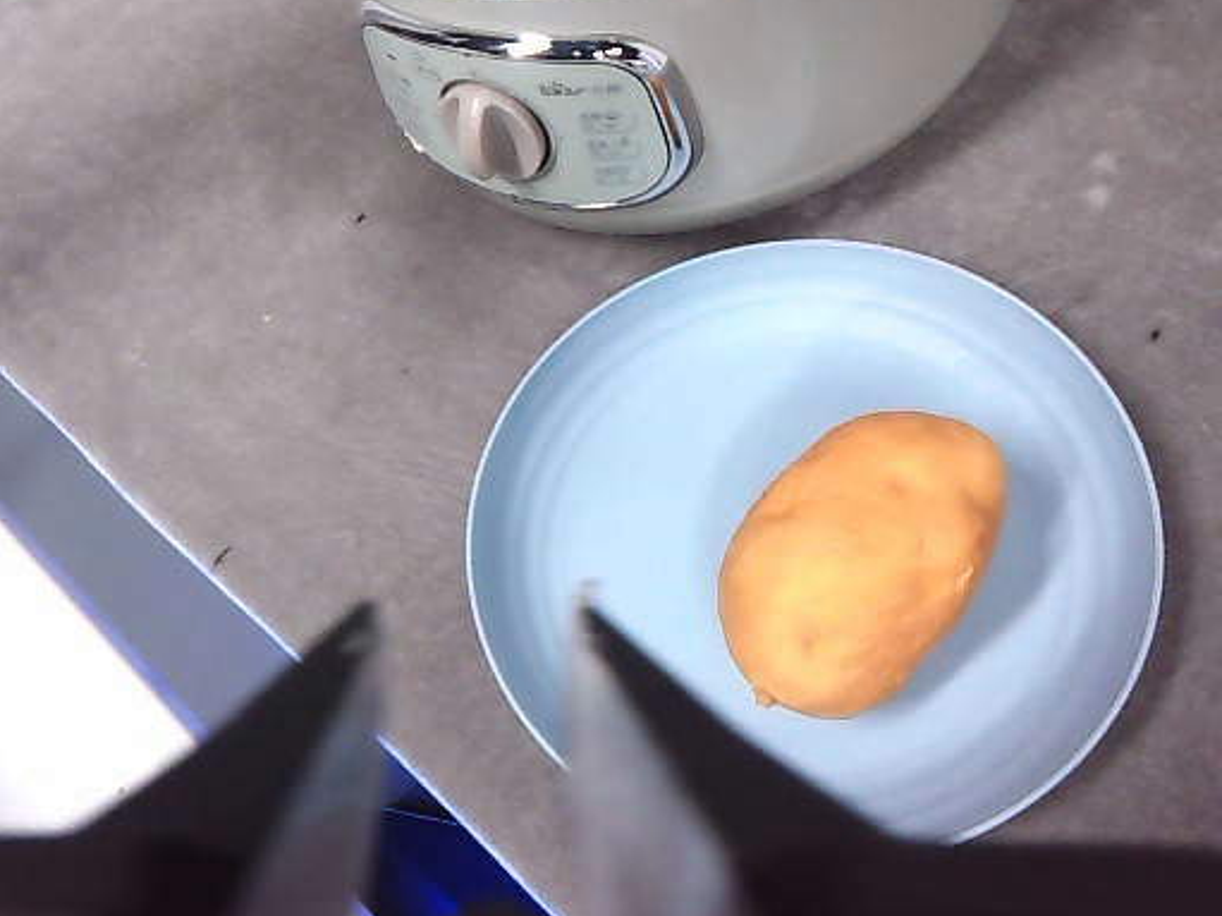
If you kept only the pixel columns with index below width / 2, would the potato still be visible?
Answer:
no
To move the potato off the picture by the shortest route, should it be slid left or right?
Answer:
right
